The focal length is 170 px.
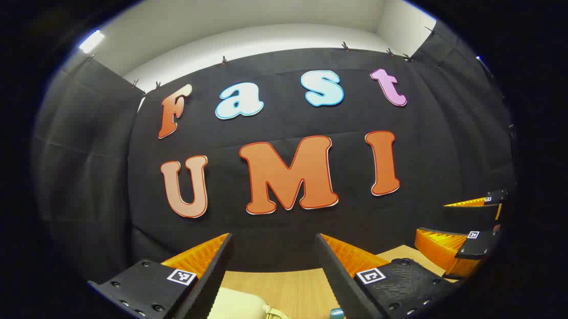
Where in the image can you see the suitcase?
(236,317)

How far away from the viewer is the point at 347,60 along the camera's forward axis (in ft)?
2.434

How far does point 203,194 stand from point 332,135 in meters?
0.645

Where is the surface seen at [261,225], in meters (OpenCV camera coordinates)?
(-0.097, 0.325, 0.651)

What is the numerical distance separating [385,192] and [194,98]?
3.520 ft

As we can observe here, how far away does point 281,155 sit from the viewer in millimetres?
675

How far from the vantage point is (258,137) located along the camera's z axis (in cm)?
68.4

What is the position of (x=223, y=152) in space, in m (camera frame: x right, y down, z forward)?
(-0.259, -0.035, 0.670)

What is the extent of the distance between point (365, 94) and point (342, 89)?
13.2 centimetres

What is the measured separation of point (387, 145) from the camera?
66.0 cm

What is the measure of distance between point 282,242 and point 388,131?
0.785m

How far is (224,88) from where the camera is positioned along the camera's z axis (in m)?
0.702

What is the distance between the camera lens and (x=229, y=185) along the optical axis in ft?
2.162

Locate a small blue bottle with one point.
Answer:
(335, 318)

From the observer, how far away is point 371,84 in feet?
2.334

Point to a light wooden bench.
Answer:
(299,289)

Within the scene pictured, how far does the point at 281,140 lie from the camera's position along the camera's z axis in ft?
2.235
